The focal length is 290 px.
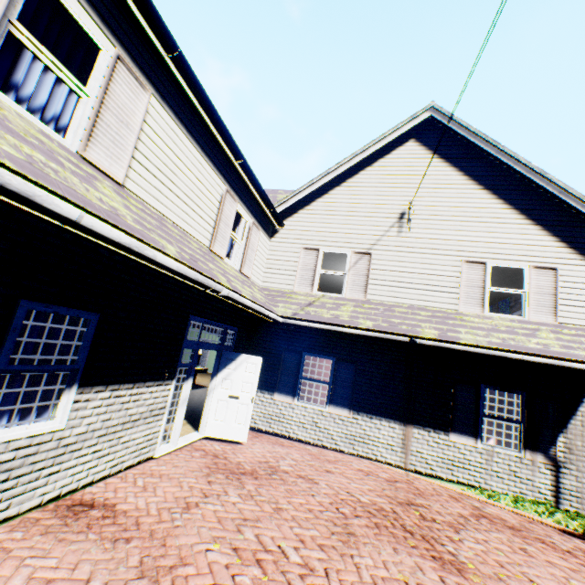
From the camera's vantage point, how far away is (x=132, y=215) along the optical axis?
147 inches

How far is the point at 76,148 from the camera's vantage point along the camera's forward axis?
12.2 ft

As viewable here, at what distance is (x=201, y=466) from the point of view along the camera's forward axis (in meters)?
5.99

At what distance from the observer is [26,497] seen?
12.1 ft

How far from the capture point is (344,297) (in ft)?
30.8

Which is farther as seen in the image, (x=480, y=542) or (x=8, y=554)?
(x=480, y=542)

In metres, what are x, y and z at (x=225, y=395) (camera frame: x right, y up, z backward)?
(-1.80, -2.75, -7.83)

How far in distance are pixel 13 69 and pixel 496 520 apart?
10282 millimetres

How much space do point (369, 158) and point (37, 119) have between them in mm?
9422

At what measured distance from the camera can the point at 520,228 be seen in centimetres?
863

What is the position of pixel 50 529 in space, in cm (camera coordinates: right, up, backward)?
(-292, -287, -353)

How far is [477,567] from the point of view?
4.09m

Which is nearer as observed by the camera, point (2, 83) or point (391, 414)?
point (2, 83)

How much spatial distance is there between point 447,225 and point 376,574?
28.7 ft

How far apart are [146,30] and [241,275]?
5238mm

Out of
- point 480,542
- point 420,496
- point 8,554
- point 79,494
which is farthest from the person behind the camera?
point 420,496

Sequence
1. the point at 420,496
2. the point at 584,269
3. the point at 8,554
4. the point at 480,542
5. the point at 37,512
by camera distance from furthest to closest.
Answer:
the point at 584,269 → the point at 420,496 → the point at 480,542 → the point at 37,512 → the point at 8,554

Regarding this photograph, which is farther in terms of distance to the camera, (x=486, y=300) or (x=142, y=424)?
(x=486, y=300)

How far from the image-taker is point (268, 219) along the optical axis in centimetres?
1009

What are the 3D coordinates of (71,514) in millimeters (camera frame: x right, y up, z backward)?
(-2929, -2941, -3881)

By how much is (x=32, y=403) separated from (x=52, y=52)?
15.1ft

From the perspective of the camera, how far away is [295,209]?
10.6m

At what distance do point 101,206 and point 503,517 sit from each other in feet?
28.5
